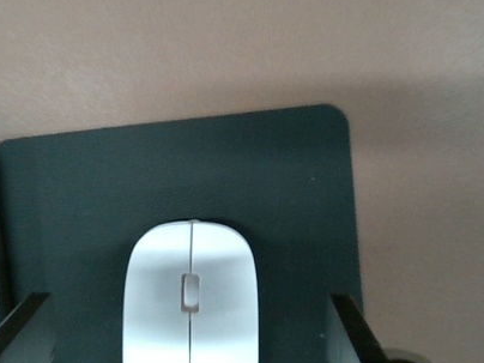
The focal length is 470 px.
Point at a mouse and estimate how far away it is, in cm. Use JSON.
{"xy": [189, 300], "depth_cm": 19.6}
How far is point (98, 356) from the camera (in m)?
0.219
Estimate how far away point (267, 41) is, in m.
0.205
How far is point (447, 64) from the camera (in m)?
0.205
